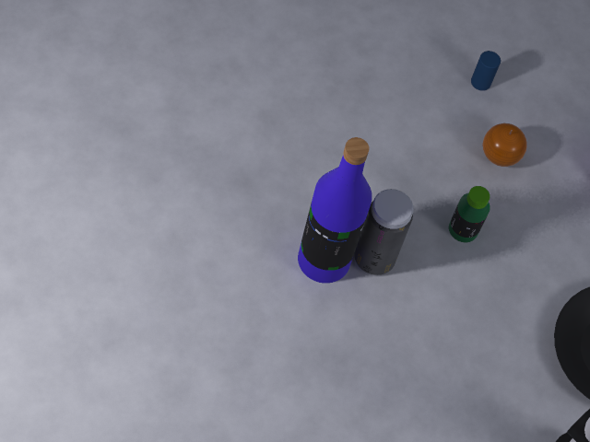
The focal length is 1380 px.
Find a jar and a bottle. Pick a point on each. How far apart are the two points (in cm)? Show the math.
Jar: at (383, 231), depth ≈ 184.3 cm
Bottle: at (336, 216), depth ≈ 177.9 cm
Gap in the image plane ≈ 6.8 cm
Depth gap = 184.3 − 177.9 = 6.4 cm
Total distance = √(gap in the image plane² + depth gap²) = √(6.8² + 6.4²) = 9.3 cm
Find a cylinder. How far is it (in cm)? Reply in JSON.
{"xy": [485, 70], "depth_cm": 209.2}
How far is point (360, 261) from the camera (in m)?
1.941
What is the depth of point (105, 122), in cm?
202.8
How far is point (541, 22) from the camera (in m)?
2.218
